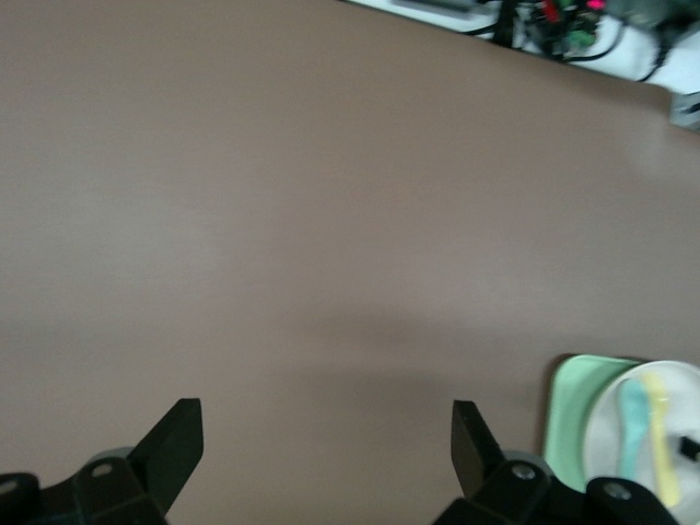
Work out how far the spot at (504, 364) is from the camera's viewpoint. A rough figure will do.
0.47m
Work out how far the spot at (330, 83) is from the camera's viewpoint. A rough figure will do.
0.44m
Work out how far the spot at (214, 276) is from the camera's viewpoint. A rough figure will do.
0.42m
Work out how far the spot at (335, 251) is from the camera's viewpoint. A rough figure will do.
0.44m
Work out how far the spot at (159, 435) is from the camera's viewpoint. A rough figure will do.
0.12m
